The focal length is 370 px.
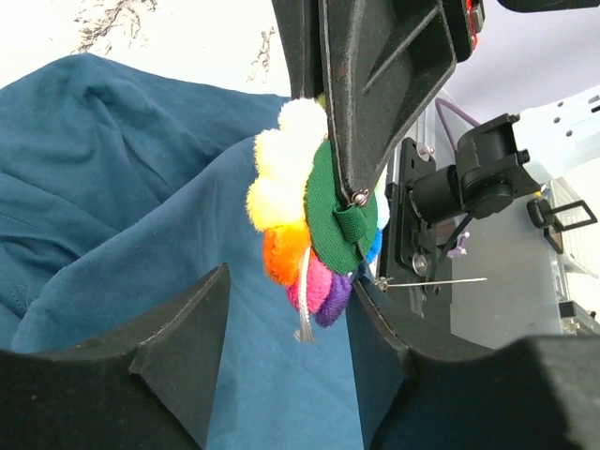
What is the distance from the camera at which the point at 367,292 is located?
0.375 feet

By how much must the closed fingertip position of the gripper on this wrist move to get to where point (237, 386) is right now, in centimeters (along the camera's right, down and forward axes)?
(-3.8, 8.8, 10.1)

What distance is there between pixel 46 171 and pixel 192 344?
0.185m

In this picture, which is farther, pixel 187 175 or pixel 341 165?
pixel 187 175

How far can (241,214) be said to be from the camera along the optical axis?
0.274 meters

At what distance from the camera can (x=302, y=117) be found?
0.343 ft

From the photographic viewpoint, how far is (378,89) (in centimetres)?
12.5

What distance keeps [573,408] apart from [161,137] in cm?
28.3

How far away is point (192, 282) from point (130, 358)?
12.1cm

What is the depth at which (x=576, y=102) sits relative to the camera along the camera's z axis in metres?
0.334

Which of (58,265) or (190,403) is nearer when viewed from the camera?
(190,403)

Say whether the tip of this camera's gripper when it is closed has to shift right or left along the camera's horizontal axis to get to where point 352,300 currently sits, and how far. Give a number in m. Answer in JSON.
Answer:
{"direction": "right", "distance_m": 0.023}

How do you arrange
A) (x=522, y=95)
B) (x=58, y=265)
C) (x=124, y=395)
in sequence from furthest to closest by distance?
(x=522, y=95)
(x=58, y=265)
(x=124, y=395)

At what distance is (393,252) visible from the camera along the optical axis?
426mm

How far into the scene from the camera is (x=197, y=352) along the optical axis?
0.101 metres

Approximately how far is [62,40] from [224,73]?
130mm

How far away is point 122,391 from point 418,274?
411 mm

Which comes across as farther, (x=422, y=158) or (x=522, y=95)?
(x=522, y=95)

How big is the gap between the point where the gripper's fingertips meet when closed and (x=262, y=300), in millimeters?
151

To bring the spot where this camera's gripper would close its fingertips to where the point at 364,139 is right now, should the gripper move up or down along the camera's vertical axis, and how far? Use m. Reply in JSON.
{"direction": "up", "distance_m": 0.048}

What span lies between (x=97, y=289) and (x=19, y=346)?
1.09 inches

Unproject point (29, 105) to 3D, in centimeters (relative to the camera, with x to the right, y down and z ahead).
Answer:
(-16.8, -7.6, 22.2)

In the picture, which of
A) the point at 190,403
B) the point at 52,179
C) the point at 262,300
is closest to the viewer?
the point at 190,403

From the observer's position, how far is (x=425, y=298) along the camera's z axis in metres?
0.437

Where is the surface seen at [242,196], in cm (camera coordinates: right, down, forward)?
(-4.4, -2.4, 26.5)

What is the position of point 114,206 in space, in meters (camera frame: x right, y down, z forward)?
(-0.122, -0.015, 0.237)

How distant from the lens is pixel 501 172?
0.362 m
